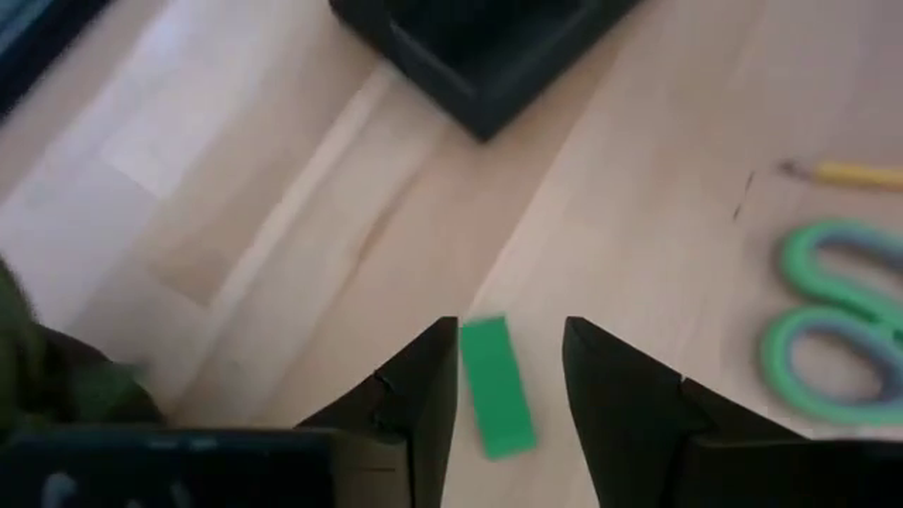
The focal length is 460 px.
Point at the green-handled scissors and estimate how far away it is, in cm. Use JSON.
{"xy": [857, 315], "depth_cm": 16.3}
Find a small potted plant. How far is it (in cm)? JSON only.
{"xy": [67, 387], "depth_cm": 12.0}
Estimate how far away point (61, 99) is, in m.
0.206
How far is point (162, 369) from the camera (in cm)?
17.3
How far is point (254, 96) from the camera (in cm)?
20.4
